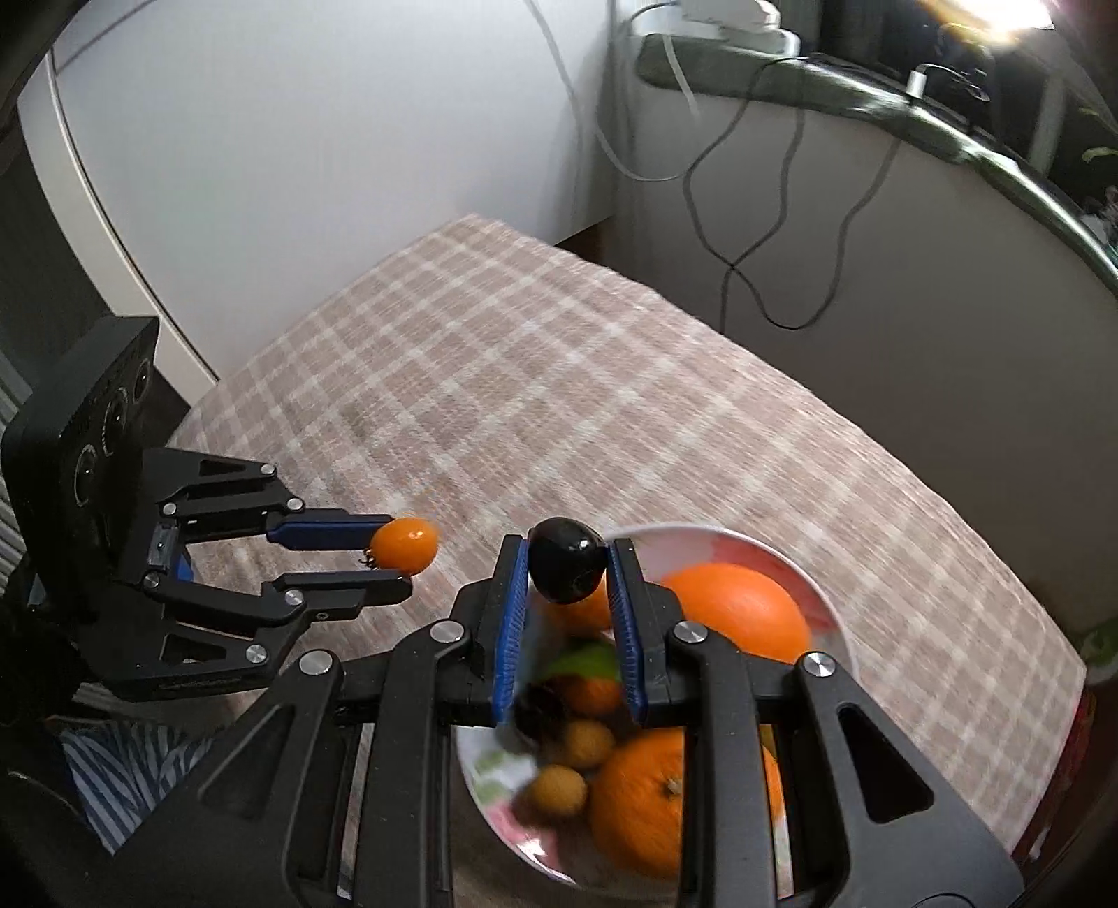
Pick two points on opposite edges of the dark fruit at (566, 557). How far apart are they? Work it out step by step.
True span: about 2.6 cm
Edge pixels: (566, 518), (568, 604)
Span in the image = sqrt((568 - 566)^2 + (604 - 518)^2) = 86 px
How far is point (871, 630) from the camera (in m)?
0.179
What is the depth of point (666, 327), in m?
0.309
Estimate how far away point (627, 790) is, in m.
0.112
